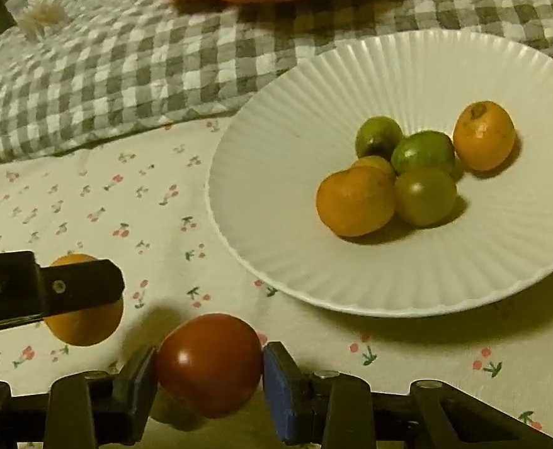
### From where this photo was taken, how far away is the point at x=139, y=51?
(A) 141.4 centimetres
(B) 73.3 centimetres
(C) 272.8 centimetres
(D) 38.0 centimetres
(D) 38.0 centimetres

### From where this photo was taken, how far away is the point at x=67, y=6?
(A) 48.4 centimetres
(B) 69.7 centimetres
(B) 69.7 centimetres

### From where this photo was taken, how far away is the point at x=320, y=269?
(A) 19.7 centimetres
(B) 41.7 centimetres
(A) 19.7 centimetres

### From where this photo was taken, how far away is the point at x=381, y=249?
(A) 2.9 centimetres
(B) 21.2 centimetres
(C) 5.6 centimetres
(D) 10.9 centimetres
(B) 21.2 centimetres

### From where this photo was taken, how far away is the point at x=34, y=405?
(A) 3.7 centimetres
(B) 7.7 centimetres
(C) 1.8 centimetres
(B) 7.7 centimetres

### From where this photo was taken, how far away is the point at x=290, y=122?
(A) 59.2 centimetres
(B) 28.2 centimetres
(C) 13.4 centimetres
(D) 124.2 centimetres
(B) 28.2 centimetres

